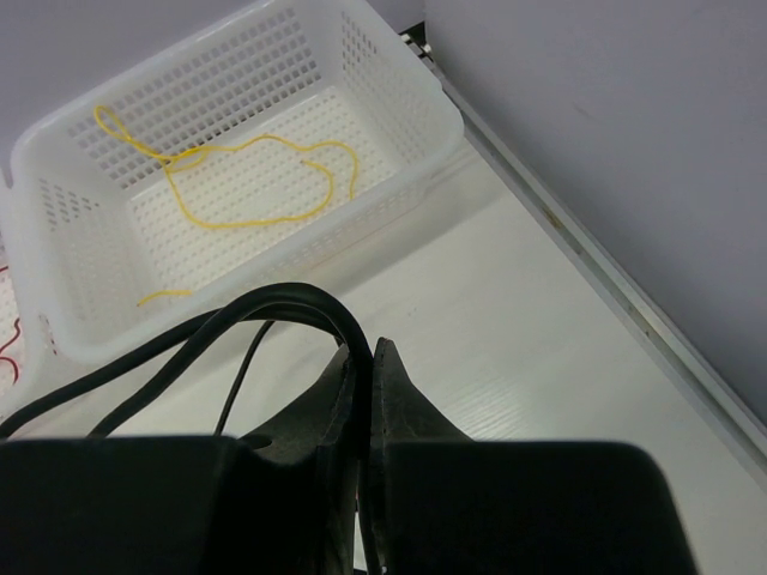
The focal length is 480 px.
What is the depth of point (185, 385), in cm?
42.0
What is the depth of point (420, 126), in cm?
40.4
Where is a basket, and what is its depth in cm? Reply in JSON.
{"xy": [307, 72], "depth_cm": 50.8}
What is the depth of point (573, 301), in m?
0.396
